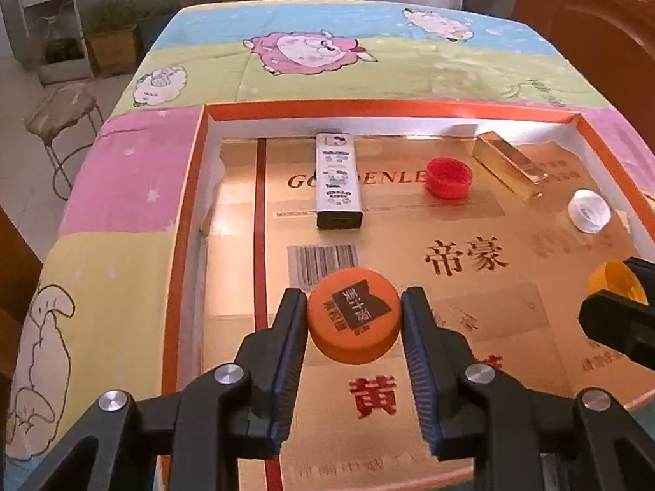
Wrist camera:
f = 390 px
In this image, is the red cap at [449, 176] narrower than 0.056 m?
Yes.
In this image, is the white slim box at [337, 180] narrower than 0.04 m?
Yes.
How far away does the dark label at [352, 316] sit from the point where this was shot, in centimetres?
~11.4 cm.
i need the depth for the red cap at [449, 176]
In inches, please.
~9.7 in.
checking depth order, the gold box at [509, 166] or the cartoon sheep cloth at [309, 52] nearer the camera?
The gold box.
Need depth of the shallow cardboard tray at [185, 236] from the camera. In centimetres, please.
~18.0 cm.
